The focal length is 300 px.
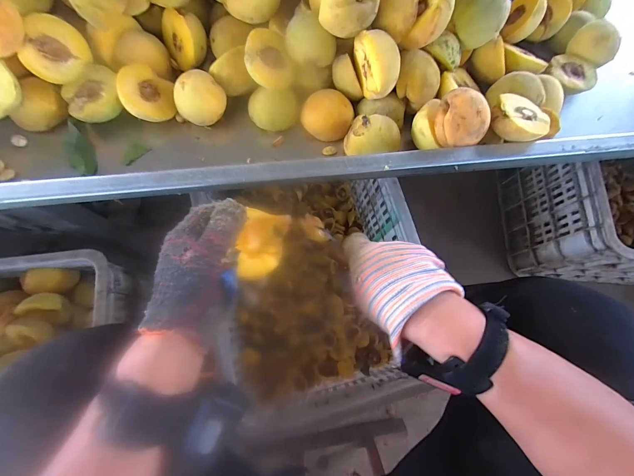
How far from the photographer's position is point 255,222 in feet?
0.95

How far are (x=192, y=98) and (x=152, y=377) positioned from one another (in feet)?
0.99

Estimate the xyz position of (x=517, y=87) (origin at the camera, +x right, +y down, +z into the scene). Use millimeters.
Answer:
(248, -187, 370)

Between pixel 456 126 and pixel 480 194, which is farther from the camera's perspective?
pixel 480 194

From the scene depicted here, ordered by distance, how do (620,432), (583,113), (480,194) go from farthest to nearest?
(480,194) → (583,113) → (620,432)

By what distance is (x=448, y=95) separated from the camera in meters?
0.34

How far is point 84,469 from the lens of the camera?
194mm

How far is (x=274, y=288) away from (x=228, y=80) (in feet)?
1.21

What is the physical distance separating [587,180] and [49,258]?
954 mm

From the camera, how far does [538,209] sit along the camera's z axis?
69.7 centimetres

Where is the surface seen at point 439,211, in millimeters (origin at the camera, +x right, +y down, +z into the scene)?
(334, -73, 813)

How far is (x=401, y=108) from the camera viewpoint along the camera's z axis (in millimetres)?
380

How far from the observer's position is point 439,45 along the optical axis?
0.36 m

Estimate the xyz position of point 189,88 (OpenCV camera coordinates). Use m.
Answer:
(-0.149, -0.175, 0.348)

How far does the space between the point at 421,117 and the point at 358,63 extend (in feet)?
0.33

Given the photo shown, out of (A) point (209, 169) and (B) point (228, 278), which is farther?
(A) point (209, 169)

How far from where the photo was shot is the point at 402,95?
0.37 m

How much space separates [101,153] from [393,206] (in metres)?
0.44

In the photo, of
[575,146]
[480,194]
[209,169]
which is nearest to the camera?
[209,169]

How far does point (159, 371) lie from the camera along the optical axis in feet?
0.70

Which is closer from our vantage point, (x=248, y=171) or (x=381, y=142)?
(x=248, y=171)

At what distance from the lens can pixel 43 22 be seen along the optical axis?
0.33 metres

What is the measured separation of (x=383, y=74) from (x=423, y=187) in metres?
0.55
